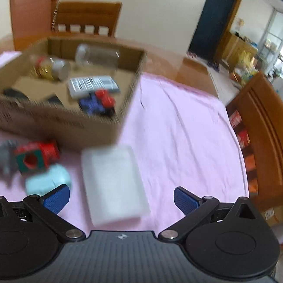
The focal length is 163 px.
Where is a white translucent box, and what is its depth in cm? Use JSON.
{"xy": [114, 183], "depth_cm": 16.6}
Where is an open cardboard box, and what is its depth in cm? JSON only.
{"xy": [45, 126], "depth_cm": 18.3}
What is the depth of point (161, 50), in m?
0.51
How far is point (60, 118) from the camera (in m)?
0.17
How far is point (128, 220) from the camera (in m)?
0.18
